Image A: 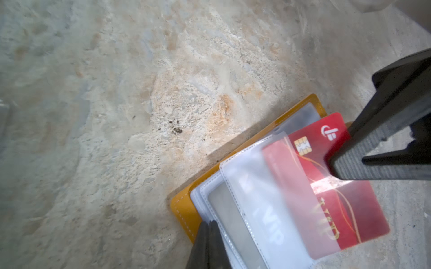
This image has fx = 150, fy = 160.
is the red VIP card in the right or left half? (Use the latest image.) right
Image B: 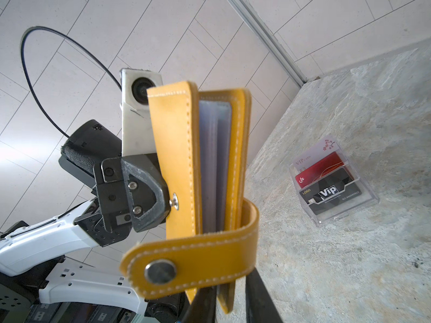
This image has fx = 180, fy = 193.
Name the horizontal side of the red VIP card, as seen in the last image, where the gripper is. left
